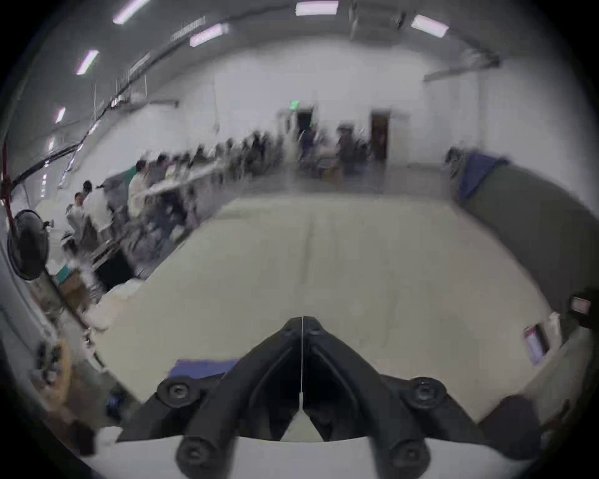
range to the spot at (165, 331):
0.4 m.
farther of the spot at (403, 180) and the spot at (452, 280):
The spot at (403, 180).
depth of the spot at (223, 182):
4.8 m.
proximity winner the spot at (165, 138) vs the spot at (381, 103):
The spot at (381, 103).
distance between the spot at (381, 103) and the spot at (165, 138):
10.1 m.
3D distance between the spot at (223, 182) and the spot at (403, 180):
5.4 m.
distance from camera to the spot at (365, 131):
5.7 m.
